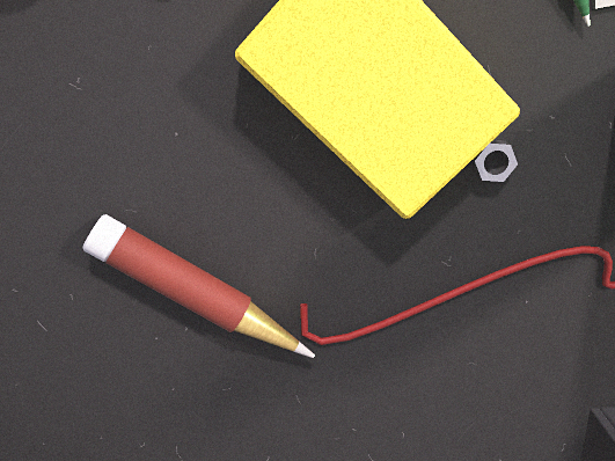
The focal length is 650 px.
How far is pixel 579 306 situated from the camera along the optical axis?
1.003 feet

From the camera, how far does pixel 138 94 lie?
0.270 metres

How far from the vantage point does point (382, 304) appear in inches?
11.98

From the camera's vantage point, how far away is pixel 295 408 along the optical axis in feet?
1.062

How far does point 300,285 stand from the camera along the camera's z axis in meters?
0.301

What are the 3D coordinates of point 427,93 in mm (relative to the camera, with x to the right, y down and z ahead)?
(45, -51, 243)

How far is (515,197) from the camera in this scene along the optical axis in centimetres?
28.7

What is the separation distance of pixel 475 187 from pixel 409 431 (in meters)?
0.132

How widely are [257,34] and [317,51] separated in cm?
2.2

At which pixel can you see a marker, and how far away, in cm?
(184,283), 28.1 cm

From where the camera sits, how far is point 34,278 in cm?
29.8

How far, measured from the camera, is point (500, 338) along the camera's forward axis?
311 millimetres

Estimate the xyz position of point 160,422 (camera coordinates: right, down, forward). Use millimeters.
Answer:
(-75, 97, 326)

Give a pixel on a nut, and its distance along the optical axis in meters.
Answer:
(503,167), 0.277 meters

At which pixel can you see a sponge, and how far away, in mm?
[376,75], 240 mm
